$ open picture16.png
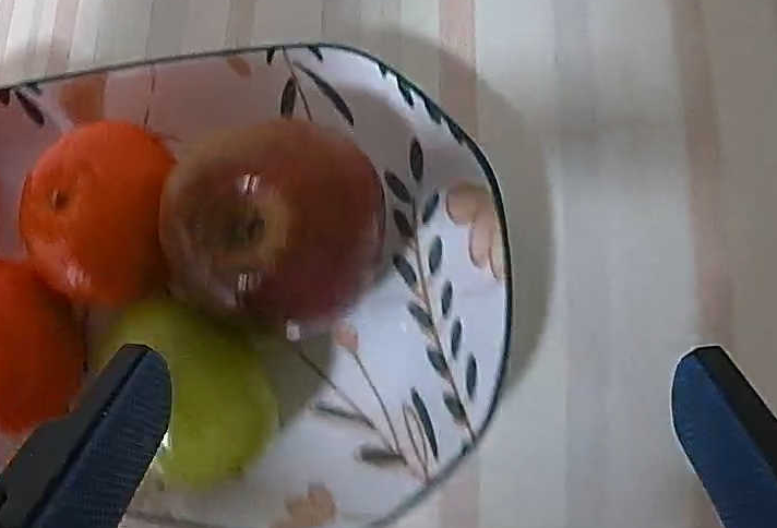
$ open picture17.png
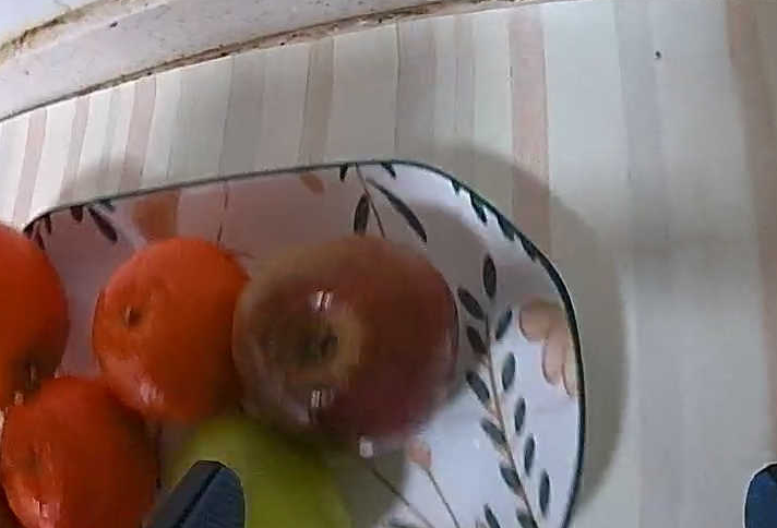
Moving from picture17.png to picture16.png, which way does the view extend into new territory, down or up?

Down

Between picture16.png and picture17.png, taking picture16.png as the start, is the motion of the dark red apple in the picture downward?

Yes

